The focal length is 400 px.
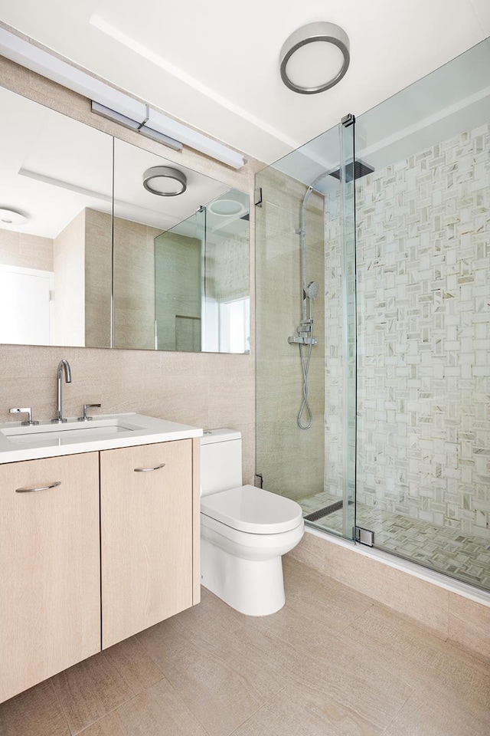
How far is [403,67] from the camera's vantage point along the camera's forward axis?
179 centimetres

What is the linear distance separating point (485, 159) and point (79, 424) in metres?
1.93

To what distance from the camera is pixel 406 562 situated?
170 cm

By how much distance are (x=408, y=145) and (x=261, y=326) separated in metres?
1.21

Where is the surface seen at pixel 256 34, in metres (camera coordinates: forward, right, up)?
(1.64, 0.05, 1.37)

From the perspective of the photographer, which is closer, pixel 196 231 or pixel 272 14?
pixel 272 14

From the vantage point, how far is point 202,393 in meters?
2.26

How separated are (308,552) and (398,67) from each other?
237cm

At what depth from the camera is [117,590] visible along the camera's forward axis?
1.29m

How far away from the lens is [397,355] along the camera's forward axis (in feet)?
5.97

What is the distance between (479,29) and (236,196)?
134 cm

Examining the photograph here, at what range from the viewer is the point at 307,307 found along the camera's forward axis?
223 centimetres

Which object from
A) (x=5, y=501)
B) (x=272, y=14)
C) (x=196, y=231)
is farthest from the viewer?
(x=196, y=231)

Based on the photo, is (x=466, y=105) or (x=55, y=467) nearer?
(x=55, y=467)

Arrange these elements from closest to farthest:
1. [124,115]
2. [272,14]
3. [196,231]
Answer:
[272,14] < [124,115] < [196,231]

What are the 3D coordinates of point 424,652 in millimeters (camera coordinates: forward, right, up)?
(1445, 654, -1036)

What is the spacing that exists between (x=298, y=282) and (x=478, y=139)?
1030 millimetres

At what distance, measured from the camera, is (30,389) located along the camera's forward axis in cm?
166

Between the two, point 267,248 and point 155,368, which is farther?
point 267,248

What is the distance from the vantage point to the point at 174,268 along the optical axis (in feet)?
6.98

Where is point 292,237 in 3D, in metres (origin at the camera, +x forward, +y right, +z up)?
(2.32, 0.27, 0.76)

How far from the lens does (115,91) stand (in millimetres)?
1797

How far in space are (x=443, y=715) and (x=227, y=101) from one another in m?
2.63
